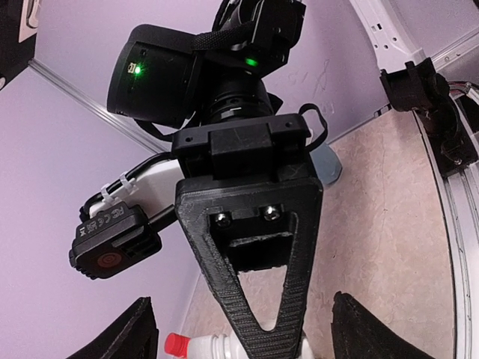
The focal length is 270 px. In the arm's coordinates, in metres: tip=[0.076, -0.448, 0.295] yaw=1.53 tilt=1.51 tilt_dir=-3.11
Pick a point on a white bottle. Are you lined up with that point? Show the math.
White bottle: at (210, 347)
Going straight down, the gripper lands at: (243, 310)
Gap right in the image ≈ -0.023 m
Gap up in the image ≈ -0.009 m
Image right, in the arm's axes = (cos(yaw), sin(yaw)) = (cos(1.53), sin(1.53)) = (0.041, 0.999)
Image up, in the arm's axes = (-sin(yaw), cos(yaw)) = (-0.999, 0.041)
Move = gap right × image right + gap up × image up = -0.023 × (0.041, 0.999) + (-0.009) × (-0.999, 0.041) = (0.008, -0.023) m
Goal = tip + move = (0.076, -0.448) + (0.008, -0.023) = (0.084, -0.471) m
Distance to move = √(0.008² + (-0.023)²) = 0.024 m
Lined up (within 0.02 m)? 0.024 ≥ 0.02, so no
